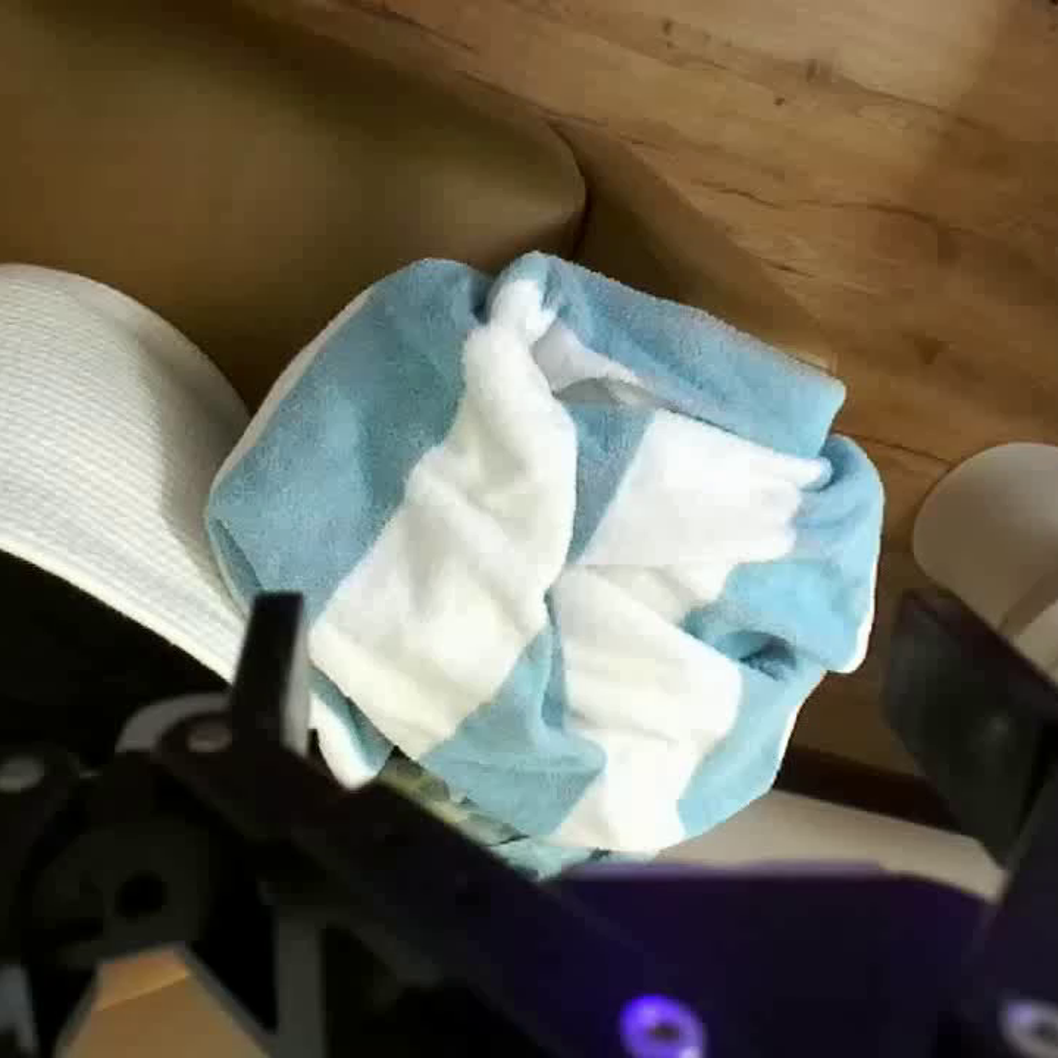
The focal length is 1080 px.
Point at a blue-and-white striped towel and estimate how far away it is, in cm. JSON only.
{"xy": [556, 501], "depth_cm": 53.8}
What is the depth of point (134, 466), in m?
0.595
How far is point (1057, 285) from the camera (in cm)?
131.6
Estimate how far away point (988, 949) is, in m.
0.076
